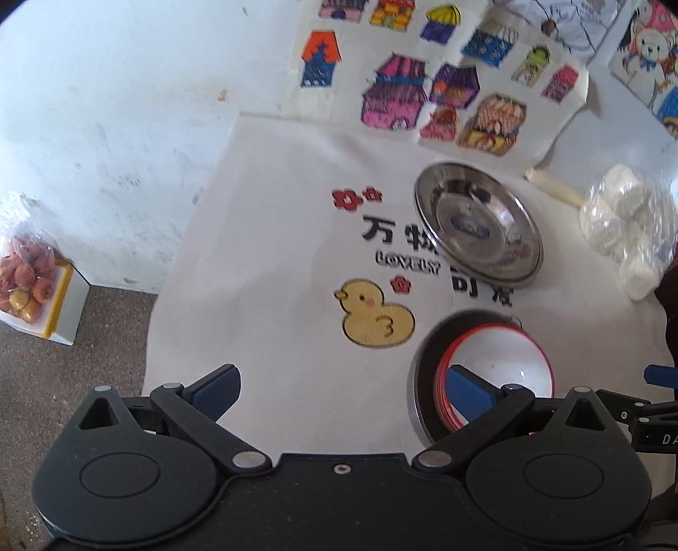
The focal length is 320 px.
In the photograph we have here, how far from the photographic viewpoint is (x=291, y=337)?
245mm

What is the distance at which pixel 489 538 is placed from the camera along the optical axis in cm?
3.6

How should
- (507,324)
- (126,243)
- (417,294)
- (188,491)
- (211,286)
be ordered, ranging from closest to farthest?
(188,491), (507,324), (211,286), (417,294), (126,243)

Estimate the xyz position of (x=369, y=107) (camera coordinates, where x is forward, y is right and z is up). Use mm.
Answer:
(354, 34, 233)

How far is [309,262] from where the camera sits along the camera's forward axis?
28.0cm

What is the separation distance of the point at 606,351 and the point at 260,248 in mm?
441

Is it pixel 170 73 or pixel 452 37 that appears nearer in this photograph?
pixel 452 37

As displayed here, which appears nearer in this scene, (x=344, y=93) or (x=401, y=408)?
(x=401, y=408)

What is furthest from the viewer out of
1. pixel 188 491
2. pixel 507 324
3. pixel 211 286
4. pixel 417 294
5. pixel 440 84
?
pixel 440 84

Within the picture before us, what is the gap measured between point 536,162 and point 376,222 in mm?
301

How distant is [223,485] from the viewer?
5.0cm

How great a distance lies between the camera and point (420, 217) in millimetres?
289

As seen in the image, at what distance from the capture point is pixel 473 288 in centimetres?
30.4

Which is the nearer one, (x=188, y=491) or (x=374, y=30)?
(x=188, y=491)

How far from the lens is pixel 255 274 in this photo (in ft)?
0.865

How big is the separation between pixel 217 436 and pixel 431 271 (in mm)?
269

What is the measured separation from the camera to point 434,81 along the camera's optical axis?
310 mm

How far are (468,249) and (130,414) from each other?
0.321 metres

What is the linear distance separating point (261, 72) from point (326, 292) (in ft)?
0.920

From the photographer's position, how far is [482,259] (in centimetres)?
31.2

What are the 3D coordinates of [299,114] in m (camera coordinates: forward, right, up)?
(0.365, -0.057, 0.231)

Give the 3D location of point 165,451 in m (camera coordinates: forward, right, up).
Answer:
(0.055, -0.039, -0.035)

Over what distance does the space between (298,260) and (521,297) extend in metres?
0.242
